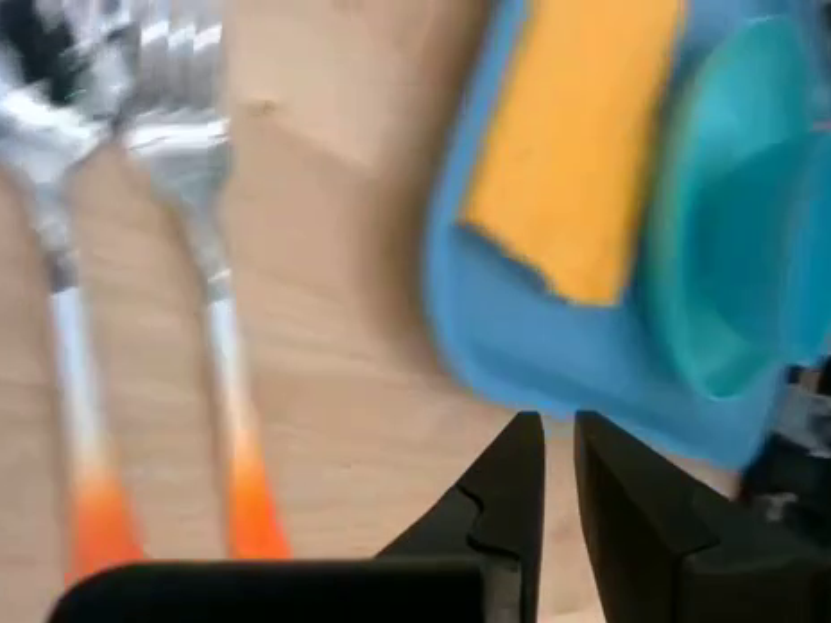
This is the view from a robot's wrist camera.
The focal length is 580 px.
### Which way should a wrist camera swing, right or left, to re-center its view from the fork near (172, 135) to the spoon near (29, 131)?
left

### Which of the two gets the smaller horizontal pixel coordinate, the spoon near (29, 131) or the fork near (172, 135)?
the spoon

